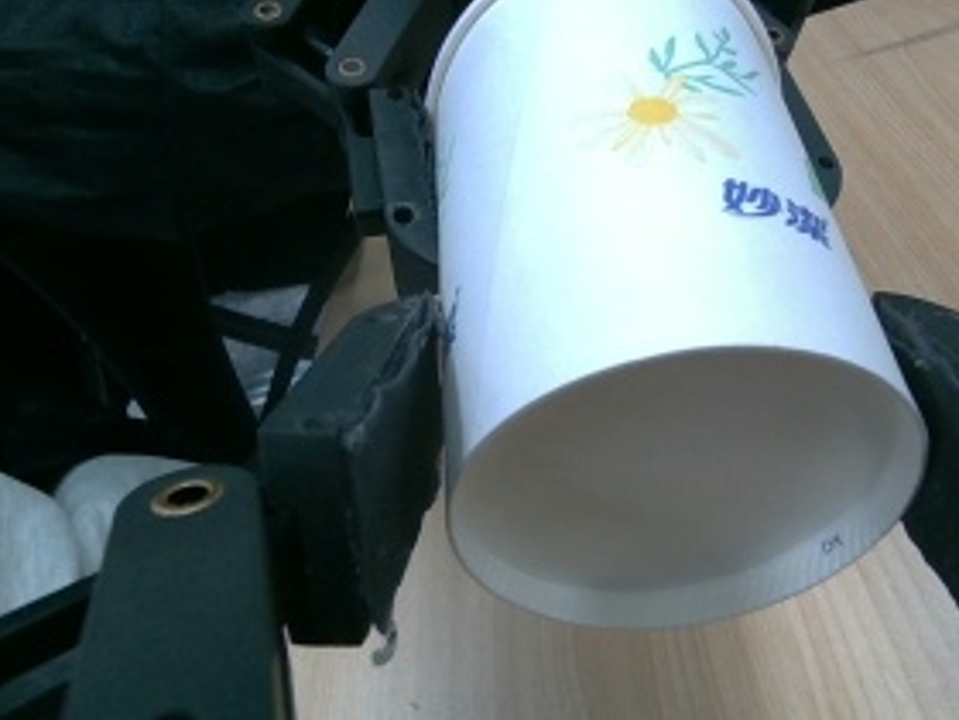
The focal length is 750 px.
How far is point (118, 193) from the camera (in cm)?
30.0
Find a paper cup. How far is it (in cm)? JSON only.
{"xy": [686, 430], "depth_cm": 7.6}
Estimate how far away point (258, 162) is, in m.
0.299
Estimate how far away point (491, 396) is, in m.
0.086
